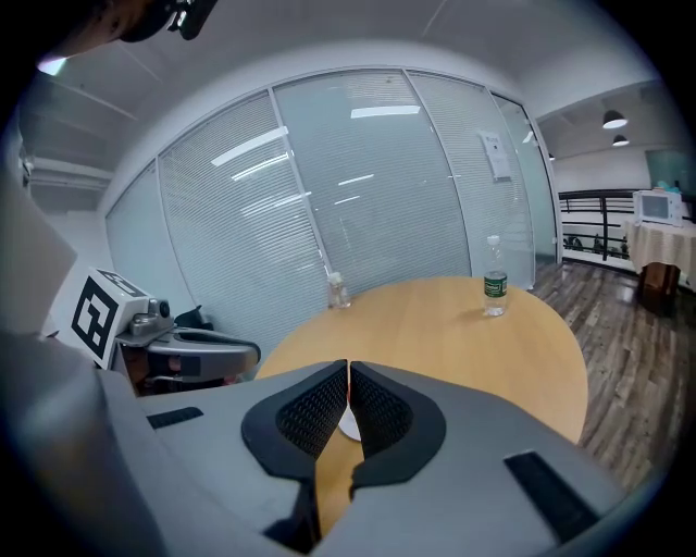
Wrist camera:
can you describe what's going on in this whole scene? a gripper with black fingertips is held over a light wooden table in an indoor space, with a couple of clear bottles on the tabletop. behind it is a wall of glass panels with blinds, and on the right there's a wood-look floor, a dark railing and a white microwave on a cloth-covered table.
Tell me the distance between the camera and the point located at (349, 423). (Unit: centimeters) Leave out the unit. 25.0
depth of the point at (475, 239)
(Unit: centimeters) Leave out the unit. 110.1
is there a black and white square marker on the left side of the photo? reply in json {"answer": "yes"}
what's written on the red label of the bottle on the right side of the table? the label on that bottle is actually green, not red, and its writing is too small to make out.
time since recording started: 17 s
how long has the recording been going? it's been going for 17 seconds.
